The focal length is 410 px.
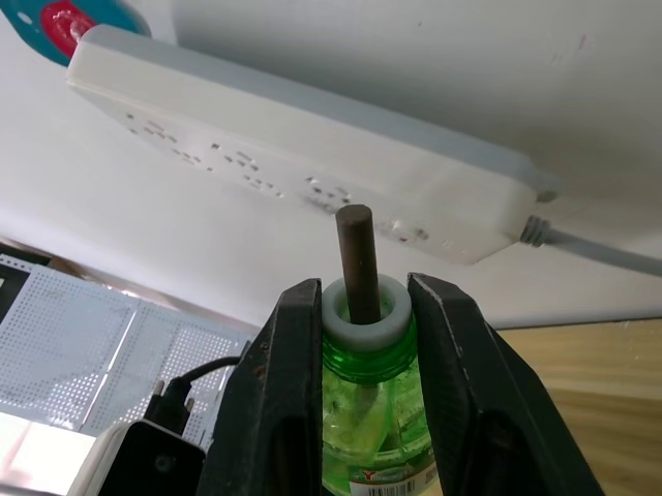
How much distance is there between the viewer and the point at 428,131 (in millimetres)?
132

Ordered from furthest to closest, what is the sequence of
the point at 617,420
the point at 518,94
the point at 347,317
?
the point at 617,420 > the point at 518,94 > the point at 347,317

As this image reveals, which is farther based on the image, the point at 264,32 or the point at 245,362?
the point at 264,32

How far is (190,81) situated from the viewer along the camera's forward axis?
0.472 feet

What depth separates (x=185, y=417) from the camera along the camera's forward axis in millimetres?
201

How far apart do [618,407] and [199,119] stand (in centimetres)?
33.6

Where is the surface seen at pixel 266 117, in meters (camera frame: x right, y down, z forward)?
(-0.023, -0.047, 0.140)

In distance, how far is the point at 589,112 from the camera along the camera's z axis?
143 millimetres

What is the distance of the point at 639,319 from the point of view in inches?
11.95

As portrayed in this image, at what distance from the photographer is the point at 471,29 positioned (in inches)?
4.98

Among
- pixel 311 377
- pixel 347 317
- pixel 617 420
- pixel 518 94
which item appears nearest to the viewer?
pixel 311 377

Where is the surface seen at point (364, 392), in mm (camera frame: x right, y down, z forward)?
(8, 32, 93)

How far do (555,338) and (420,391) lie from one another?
329 millimetres

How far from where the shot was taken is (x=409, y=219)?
0.15 m

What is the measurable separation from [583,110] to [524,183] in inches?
1.93

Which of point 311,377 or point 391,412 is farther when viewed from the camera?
point 391,412

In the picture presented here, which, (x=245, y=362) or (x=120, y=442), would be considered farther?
(x=120, y=442)

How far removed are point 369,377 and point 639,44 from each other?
0.399 ft

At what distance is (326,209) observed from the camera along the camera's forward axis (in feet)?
0.59

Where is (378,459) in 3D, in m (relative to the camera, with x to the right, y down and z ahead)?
(0.012, 0.052, 0.100)

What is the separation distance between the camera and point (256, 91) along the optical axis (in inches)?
5.50

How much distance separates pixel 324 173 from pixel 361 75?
47mm

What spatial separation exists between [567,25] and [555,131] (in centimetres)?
4.9
